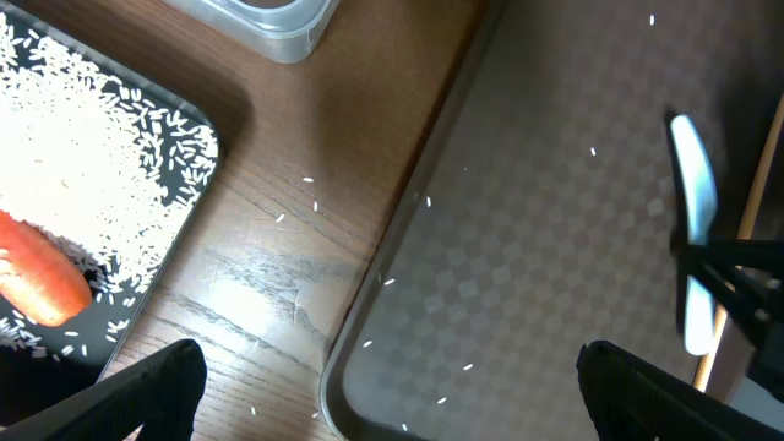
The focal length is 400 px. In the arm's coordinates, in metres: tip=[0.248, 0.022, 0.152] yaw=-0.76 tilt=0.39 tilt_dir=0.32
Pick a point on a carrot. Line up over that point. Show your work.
Carrot: pixel (44, 288)
Going straight down, the gripper lands at: (345, 246)
Gap right in the picture: about -0.157 m
Gap up in the picture: about -0.016 m
Picture right, in the arm's axes = (cos(yaw), sin(yaw)) = (cos(-0.76), sin(-0.76)) = (0.725, -0.689)
Picture up, in the arm's axes = (-sin(yaw), cos(yaw)) = (0.689, 0.725)
Move = gap right * picture right + gap up * picture up = -0.157 * (0.725, -0.689) + (-0.016) * (0.689, 0.725) = (-0.125, 0.097) m
Goal = tip + move = (0.248, 0.022) + (-0.125, 0.097) = (0.123, 0.119) m
Distance to move = sqrt((-0.125)^2 + 0.097^2) = 0.158 m
Already lined up (within 0.02 m)? 0.158 >= 0.02, so no
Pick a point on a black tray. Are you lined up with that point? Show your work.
Black tray: pixel (42, 380)
Going straight down, the gripper lands at: (345, 246)
Gap right in the picture: about -0.174 m
Gap up in the picture: about -0.075 m
Picture right, in the arm's axes = (cos(yaw), sin(yaw)) = (cos(-0.76), sin(-0.76)) = (0.725, -0.689)
Picture up, in the arm's axes = (-sin(yaw), cos(yaw)) = (0.689, 0.725)
Move = gap right * picture right + gap up * picture up = -0.174 * (0.725, -0.689) + (-0.075) * (0.689, 0.725) = (-0.178, 0.066) m
Goal = tip + move = (0.248, 0.022) + (-0.178, 0.066) = (0.070, 0.088) m
Distance to move = sqrt((-0.178)^2 + 0.066^2) = 0.190 m
Lined up (within 0.02 m)? 0.190 >= 0.02, so no
